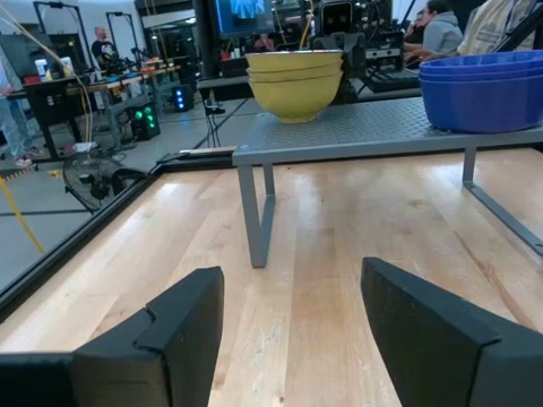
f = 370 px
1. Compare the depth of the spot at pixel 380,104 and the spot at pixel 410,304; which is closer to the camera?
the spot at pixel 410,304
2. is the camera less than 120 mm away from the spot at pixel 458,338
yes
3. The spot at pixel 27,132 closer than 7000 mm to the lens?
yes
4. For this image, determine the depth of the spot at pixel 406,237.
approximately 444 mm
